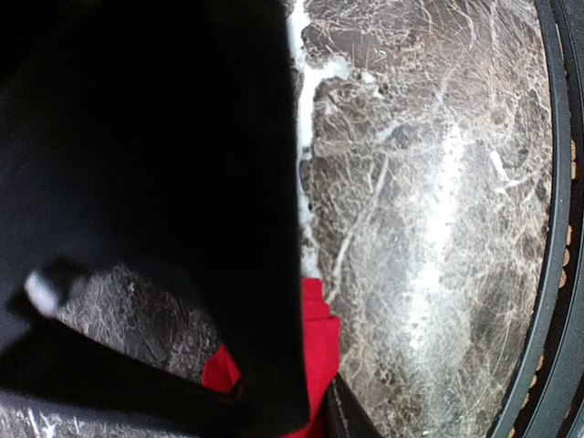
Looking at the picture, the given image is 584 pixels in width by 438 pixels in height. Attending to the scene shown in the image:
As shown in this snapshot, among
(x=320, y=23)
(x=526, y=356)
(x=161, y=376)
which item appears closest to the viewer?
(x=161, y=376)

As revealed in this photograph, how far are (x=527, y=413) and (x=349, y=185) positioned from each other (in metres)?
0.118

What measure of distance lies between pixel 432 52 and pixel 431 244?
73mm

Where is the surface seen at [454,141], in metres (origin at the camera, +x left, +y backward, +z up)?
(-0.060, -0.096, 0.027)

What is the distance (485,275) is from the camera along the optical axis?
91mm

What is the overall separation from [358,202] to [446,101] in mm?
51

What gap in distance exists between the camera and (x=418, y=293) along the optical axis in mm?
94

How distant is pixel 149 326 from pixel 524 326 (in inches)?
5.54

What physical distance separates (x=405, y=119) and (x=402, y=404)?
0.328ft

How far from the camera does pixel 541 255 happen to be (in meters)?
0.087

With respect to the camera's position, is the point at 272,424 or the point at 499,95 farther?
the point at 499,95

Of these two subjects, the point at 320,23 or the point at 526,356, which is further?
the point at 320,23

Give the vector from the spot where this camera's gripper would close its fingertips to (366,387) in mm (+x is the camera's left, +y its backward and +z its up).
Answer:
(-26, -4, -5)

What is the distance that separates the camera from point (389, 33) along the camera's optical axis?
0.339ft

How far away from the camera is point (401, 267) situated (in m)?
0.096

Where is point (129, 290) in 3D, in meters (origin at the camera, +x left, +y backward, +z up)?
(0.061, -0.112, -0.028)

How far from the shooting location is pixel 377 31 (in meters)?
0.104

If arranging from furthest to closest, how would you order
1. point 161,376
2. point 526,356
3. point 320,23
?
point 320,23, point 526,356, point 161,376

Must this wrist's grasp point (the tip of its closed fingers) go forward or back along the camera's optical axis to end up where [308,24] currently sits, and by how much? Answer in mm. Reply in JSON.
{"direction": "forward", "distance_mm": 19}

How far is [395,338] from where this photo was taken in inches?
3.71

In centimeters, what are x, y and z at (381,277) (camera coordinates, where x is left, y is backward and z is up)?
(-3.1, -9.7, -1.8)

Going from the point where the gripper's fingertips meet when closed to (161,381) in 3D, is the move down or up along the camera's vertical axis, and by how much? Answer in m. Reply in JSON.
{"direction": "up", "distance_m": 0.019}

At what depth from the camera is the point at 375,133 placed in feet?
0.332

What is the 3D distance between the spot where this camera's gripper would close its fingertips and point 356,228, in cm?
5.4

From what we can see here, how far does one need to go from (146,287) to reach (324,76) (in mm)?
104

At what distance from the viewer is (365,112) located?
102 millimetres

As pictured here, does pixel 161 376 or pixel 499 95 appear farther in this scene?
pixel 499 95
